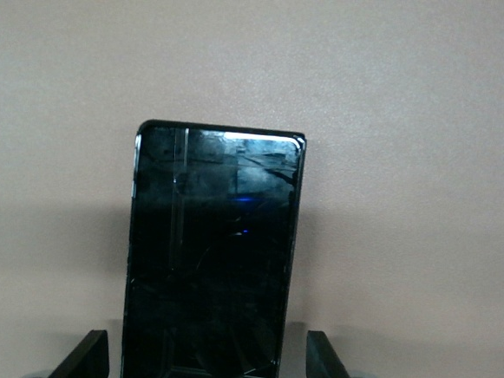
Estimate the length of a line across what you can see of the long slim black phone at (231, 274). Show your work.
Actual span ≈ 6.9 cm
Opposite edges: (126, 267), (290, 278)
Span in pixels = √((290 - 126)² + (278 - 267)²) = 164 px
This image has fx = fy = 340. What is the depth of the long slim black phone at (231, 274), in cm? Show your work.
Depth = focal length · actual span / span in pixels = 340 · 6.9 / 164 = 14.3 cm
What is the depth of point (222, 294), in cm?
14.2
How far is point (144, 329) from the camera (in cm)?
14.5
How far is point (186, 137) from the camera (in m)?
0.135
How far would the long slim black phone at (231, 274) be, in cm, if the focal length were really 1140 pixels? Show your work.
Depth = focal length · actual span / span in pixels = 1140 · 6.9 / 164 = 48.0 cm
